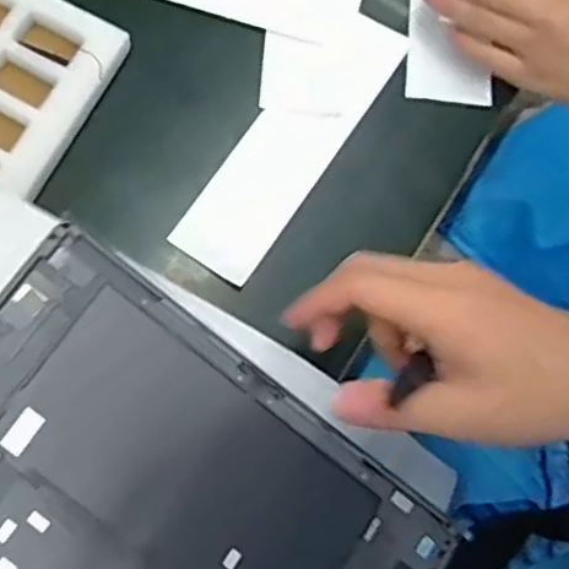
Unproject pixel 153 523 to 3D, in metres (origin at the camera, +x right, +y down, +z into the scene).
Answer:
(-0.063, 0.113, 0.346)

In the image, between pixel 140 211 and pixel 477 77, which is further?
pixel 477 77

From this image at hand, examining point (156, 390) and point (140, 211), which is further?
point (140, 211)

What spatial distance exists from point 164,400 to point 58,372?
0.05 meters

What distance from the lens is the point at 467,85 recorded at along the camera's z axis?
51.5 centimetres

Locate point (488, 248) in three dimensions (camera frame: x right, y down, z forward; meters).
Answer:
(0.182, -0.035, 0.711)

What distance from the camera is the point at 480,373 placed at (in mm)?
350

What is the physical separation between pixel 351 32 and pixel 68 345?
12.15 inches

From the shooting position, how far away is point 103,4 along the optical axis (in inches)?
18.36

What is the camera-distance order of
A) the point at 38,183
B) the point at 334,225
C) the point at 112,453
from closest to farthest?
the point at 112,453 → the point at 38,183 → the point at 334,225

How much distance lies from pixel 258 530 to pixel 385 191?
0.23 metres

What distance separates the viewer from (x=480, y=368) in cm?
35.0

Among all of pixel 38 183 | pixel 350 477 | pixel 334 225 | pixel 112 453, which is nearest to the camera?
pixel 112 453

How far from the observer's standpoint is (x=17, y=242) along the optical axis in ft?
1.22

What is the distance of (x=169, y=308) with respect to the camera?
35.6 centimetres

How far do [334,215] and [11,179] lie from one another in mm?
207

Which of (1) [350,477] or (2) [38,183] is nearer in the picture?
(1) [350,477]

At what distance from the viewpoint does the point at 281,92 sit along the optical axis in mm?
492

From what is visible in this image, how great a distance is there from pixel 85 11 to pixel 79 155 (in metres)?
0.10

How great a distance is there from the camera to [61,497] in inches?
13.04

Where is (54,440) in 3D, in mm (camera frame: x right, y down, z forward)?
(-108, 74, 332)

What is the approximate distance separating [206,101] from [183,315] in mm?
180

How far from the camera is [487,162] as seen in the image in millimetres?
683
